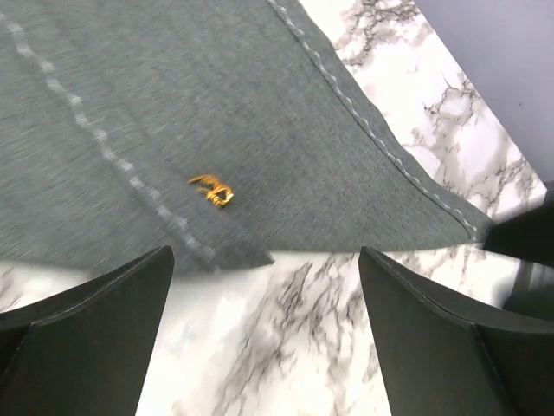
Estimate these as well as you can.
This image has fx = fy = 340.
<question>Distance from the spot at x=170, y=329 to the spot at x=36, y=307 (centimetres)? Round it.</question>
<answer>13</answer>
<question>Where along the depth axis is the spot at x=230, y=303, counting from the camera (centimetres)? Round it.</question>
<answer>22</answer>
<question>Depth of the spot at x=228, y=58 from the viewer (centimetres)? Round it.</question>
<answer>24</answer>
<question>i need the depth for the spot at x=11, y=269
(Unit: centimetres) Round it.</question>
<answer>17</answer>
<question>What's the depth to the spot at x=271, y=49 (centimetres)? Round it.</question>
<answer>26</answer>
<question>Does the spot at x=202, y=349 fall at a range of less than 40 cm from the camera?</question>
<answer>Yep</answer>
